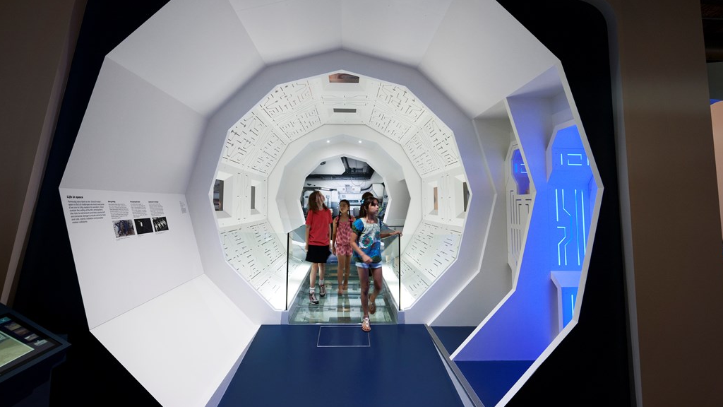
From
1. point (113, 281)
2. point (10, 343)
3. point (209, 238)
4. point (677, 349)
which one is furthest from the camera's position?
point (209, 238)

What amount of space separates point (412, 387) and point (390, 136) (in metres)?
5.40

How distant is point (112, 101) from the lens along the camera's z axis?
2.14m

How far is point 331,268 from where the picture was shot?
17.8 feet

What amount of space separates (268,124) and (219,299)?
10.4 ft

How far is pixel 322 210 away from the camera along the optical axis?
188 inches

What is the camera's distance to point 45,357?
134 centimetres

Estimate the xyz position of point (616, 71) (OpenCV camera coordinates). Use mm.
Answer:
(1607, -833, 1861)

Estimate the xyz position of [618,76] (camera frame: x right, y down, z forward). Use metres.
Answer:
(1.60, -0.79, 1.84)

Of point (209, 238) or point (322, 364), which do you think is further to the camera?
point (209, 238)

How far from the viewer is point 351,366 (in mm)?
2986

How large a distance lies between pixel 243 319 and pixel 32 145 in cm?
276

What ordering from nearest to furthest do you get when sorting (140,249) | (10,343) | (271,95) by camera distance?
(10,343) < (140,249) < (271,95)

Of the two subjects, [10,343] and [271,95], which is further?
[271,95]

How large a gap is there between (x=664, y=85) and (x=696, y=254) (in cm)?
102

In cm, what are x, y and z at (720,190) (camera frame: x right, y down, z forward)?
(659, -24, 542)

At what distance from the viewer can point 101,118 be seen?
2.10 meters

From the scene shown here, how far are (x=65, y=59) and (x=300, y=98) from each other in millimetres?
3506

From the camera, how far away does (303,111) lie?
5.69 metres

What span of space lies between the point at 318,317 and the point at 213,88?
10.5 ft

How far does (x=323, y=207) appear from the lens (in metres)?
4.83

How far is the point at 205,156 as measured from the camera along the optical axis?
12.1ft

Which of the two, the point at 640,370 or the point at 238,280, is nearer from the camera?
the point at 640,370
